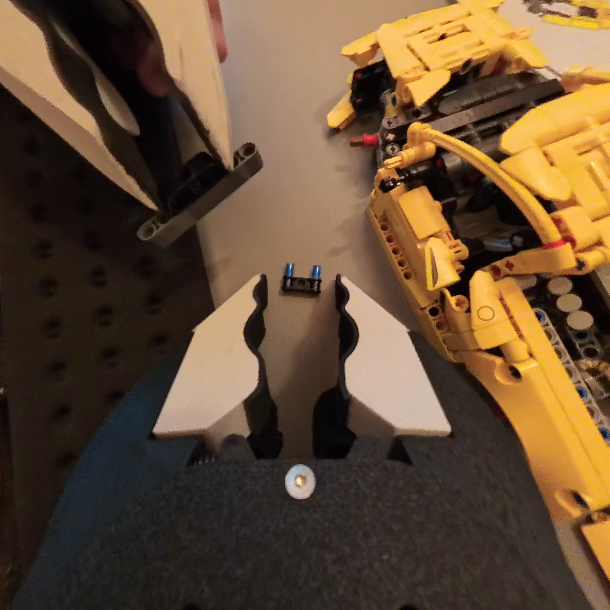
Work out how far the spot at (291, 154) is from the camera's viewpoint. About 17.0 cm.
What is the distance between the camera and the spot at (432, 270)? About 11.2 cm.
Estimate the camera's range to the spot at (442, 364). About 8.0 cm.
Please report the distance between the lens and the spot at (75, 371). About 12.4 cm.
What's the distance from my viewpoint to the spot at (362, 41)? About 14.6 cm.
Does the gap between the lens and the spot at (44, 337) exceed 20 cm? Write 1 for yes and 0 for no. 0
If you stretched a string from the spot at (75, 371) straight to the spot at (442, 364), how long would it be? About 16.1 cm.
